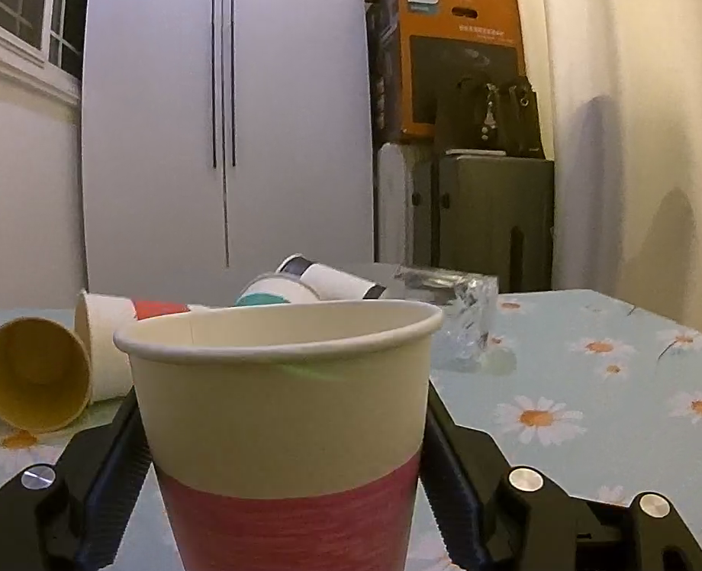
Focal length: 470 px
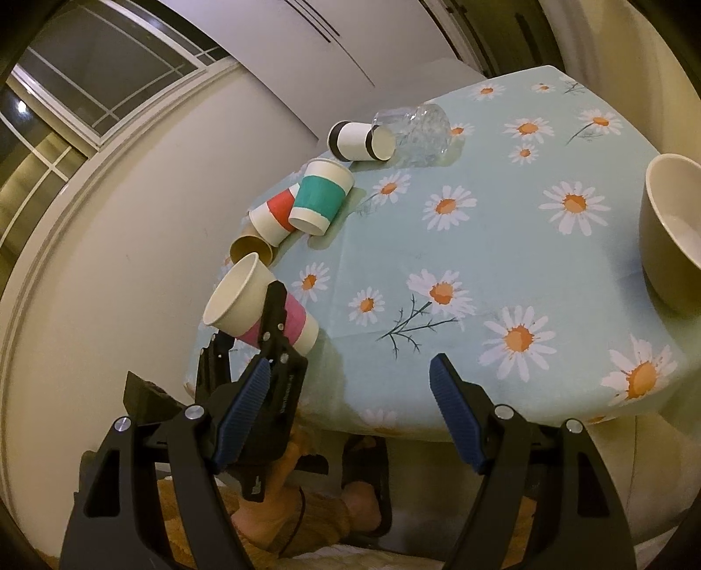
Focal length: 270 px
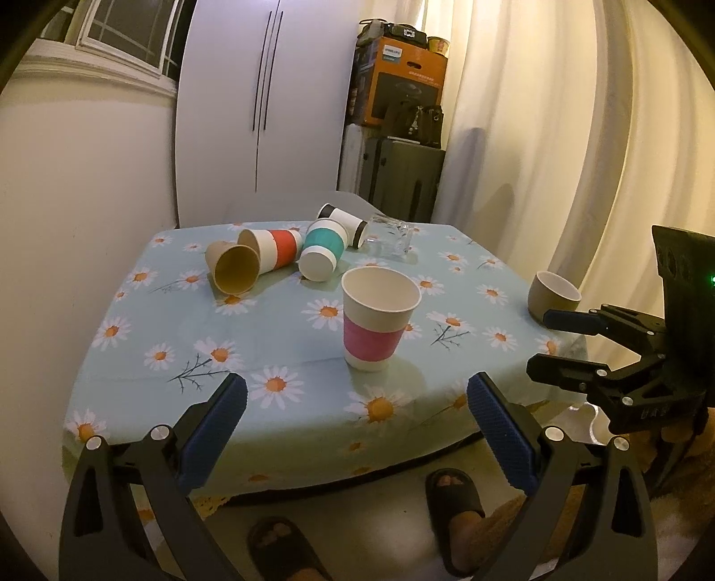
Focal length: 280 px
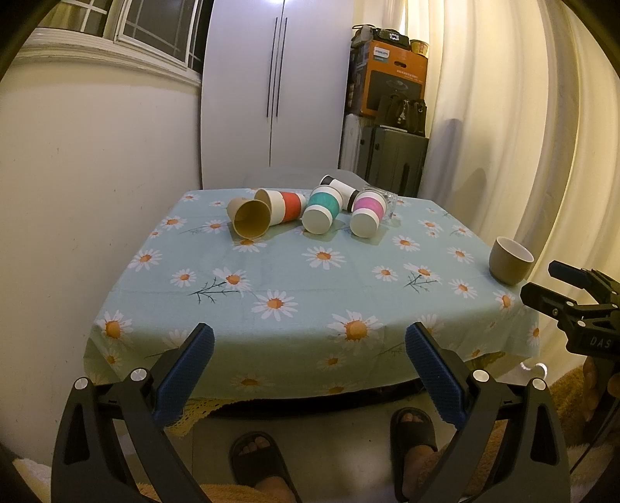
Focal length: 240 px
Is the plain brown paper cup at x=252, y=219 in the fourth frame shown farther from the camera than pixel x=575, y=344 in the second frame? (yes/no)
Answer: yes
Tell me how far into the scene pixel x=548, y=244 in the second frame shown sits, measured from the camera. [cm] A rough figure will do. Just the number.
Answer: 17
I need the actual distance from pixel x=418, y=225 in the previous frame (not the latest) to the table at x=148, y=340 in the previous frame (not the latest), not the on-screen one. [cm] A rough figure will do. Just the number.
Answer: 67
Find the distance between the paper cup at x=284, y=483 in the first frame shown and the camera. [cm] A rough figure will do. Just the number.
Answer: 7
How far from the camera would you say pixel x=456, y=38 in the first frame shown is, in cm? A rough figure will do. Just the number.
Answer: 126
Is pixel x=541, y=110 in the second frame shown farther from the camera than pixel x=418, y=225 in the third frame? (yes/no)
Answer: no
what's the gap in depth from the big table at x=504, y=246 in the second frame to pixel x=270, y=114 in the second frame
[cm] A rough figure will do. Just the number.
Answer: 105
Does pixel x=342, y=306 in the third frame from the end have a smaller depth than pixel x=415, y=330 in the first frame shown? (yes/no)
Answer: no
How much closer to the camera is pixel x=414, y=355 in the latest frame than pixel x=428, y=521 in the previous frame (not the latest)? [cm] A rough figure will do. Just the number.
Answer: 36
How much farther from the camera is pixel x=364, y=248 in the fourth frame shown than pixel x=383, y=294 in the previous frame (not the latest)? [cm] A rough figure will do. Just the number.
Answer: 14
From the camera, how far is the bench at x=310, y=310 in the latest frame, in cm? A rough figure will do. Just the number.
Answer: 29
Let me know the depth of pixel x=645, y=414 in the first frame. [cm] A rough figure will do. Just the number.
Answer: 25
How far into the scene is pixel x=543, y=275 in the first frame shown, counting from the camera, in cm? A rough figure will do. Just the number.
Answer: 120
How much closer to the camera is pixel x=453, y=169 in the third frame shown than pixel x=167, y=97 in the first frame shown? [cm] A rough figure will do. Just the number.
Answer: 24
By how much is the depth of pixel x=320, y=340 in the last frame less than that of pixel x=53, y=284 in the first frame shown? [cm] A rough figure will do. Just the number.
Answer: 97
